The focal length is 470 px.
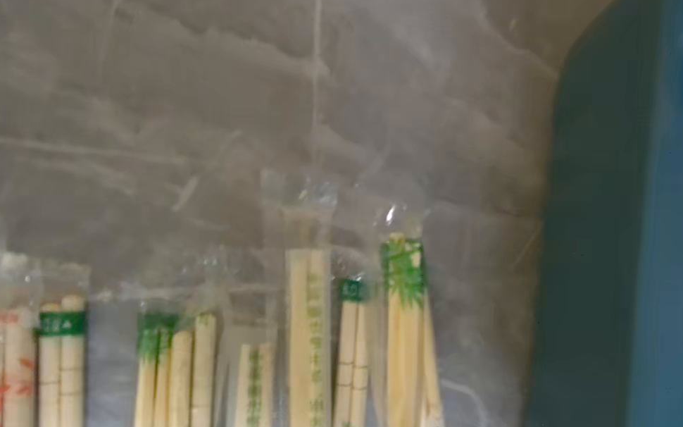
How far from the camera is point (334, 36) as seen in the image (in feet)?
0.507

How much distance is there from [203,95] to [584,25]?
13.2cm

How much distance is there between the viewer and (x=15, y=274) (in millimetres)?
134

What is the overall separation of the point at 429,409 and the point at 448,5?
0.123 m

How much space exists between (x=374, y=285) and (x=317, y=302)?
0.019 metres

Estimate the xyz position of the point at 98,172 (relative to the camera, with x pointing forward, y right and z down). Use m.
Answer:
(0.141, -0.066, -0.009)

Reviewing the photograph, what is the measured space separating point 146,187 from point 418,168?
3.20 inches

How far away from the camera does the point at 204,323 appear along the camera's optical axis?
0.138 m

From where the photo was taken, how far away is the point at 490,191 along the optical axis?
156mm

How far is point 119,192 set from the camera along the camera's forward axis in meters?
0.142

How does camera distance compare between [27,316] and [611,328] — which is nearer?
[611,328]

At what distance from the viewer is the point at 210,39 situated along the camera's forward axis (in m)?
0.149

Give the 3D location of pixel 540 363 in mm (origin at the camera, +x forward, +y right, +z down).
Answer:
(141, 64, 45)

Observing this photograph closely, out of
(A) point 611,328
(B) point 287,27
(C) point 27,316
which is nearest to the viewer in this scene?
(A) point 611,328

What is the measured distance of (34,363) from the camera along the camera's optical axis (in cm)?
13.0

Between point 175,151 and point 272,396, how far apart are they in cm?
7.3

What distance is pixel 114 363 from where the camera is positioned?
136 mm

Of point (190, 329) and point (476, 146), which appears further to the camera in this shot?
point (476, 146)

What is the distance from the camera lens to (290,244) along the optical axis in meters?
0.146

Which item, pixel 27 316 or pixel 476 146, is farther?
pixel 476 146

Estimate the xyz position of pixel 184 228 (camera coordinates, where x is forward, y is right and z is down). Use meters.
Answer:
(0.143, -0.044, 0.005)

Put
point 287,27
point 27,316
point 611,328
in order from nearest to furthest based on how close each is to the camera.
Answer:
point 611,328 < point 27,316 < point 287,27

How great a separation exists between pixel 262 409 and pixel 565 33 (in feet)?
0.510
